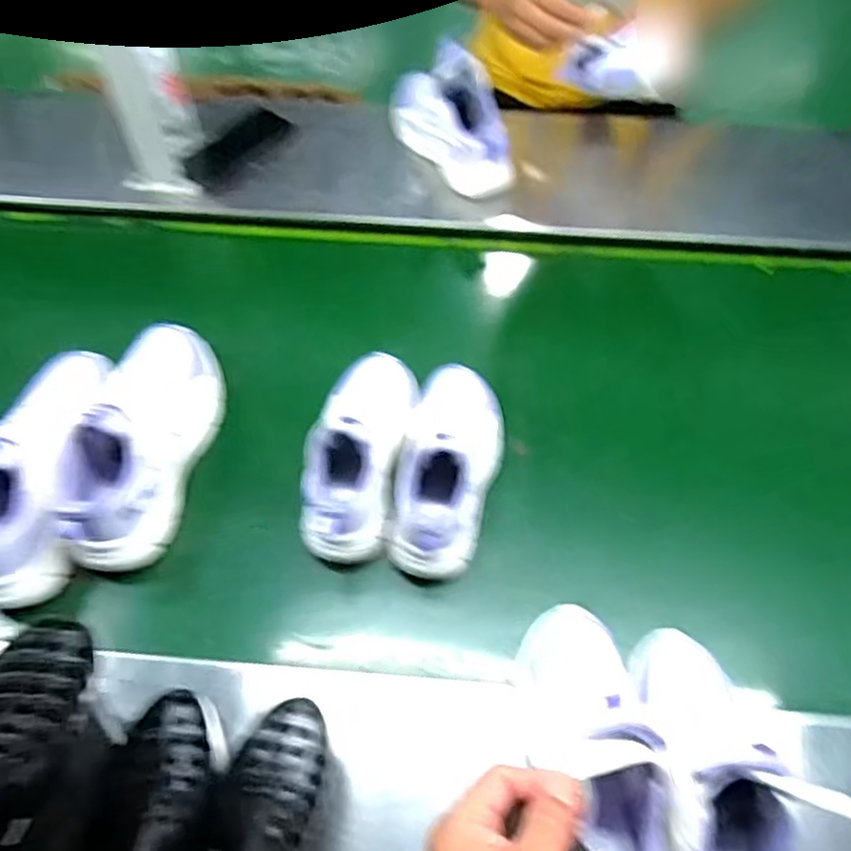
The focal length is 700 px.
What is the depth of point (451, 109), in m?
0.882
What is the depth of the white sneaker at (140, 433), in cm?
71.7
